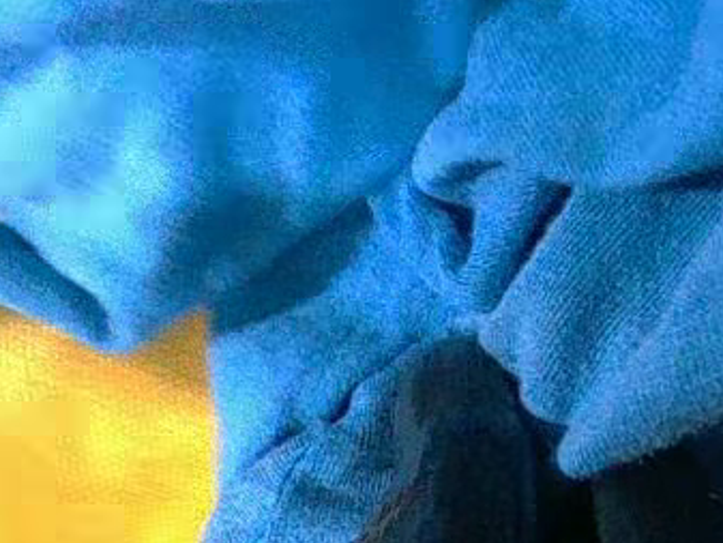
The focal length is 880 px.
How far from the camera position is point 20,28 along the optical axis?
0.08 metres

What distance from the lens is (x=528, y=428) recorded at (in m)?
0.07

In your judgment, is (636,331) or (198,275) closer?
(636,331)

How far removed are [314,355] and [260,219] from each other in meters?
0.02

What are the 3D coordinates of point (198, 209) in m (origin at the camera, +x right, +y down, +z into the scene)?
(-0.016, -0.006, 0.091)

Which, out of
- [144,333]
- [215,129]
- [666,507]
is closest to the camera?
[666,507]

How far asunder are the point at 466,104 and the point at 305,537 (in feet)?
0.17

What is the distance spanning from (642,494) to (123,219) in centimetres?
5.9

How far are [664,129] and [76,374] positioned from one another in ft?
0.29

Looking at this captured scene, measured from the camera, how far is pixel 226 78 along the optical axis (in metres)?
0.08

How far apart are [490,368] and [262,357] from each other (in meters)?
0.04

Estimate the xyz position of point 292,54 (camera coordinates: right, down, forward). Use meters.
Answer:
(-0.006, -0.020, 0.082)

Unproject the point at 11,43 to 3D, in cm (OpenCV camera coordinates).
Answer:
(-3.0, -2.0, 8.2)

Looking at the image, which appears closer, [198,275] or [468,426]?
[468,426]

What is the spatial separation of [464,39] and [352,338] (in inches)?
1.48

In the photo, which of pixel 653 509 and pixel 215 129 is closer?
pixel 653 509

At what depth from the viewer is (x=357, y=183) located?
0.304ft

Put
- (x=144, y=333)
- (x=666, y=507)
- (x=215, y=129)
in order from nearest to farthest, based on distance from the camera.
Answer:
1. (x=666, y=507)
2. (x=215, y=129)
3. (x=144, y=333)

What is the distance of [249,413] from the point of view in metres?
0.11

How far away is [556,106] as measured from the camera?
0.249 ft

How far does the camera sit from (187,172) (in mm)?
88

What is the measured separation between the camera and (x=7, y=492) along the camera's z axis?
4.82 inches

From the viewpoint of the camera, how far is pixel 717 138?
0.07 meters
